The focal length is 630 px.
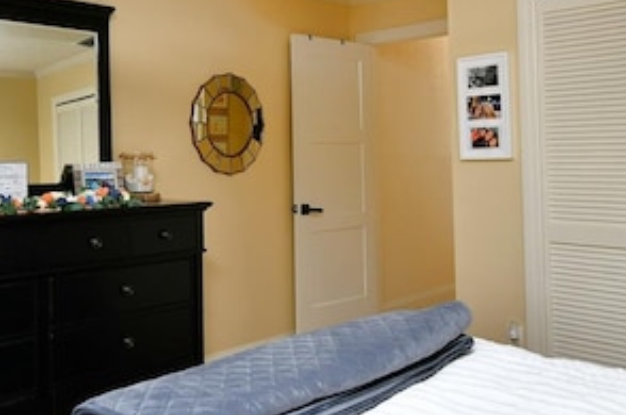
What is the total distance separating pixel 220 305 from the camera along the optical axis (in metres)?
3.91

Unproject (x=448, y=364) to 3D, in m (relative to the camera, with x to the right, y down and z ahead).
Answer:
(0.35, 0.42, 1.91)

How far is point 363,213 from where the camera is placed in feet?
15.7

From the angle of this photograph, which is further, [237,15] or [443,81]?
[443,81]

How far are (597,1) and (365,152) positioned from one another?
1.89m

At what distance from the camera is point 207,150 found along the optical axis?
381cm

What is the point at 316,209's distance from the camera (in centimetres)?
440

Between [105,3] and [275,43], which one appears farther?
[275,43]

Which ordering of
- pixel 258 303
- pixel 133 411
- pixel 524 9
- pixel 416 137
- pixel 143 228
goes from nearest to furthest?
pixel 133 411
pixel 143 228
pixel 524 9
pixel 258 303
pixel 416 137

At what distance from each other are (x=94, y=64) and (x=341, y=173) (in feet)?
6.72

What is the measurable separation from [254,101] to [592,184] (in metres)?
1.94

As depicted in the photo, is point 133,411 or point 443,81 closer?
point 133,411

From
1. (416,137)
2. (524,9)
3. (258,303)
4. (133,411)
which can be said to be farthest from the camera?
(416,137)

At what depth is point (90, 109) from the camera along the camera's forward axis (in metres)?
3.11

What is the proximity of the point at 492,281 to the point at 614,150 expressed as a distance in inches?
36.2

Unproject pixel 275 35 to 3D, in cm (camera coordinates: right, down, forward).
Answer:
(-27, -119, 426)

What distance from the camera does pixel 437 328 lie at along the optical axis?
1879 mm

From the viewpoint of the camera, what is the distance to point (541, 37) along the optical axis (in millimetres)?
3449

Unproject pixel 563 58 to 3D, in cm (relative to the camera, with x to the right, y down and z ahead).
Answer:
(121, -77, 340)

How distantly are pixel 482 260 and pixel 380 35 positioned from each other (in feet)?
6.37

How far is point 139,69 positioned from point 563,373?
2.52 m

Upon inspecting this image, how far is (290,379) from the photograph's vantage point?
1432 millimetres

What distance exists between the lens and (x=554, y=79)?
11.3 feet
